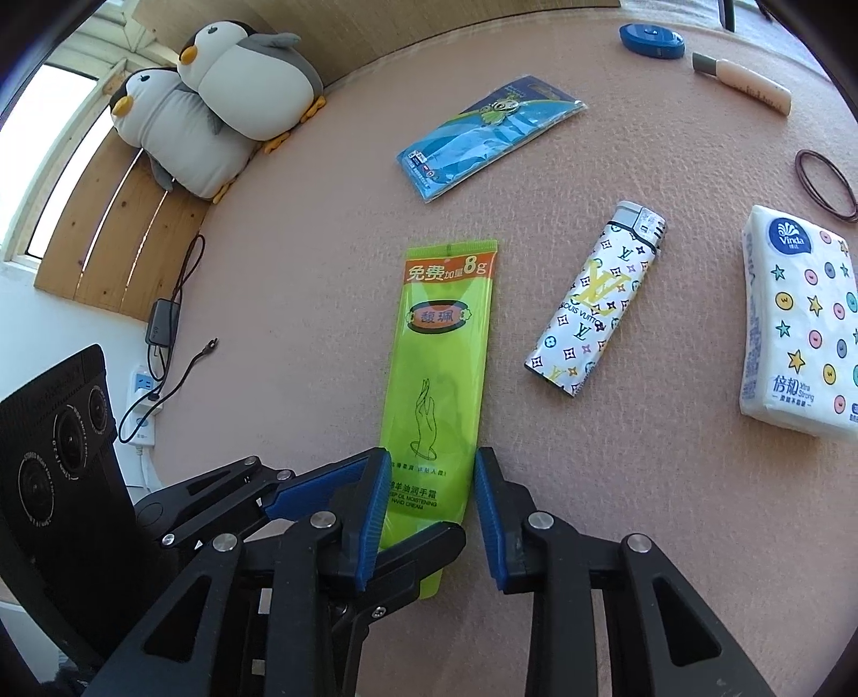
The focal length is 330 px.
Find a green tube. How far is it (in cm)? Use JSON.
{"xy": [430, 422], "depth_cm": 12.9}
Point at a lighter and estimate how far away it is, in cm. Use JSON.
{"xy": [585, 320], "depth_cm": 10.7}
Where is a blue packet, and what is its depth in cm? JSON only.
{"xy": [525, 107], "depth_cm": 13.9}
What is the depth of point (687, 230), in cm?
9.7
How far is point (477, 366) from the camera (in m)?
0.128
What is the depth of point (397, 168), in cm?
18.8
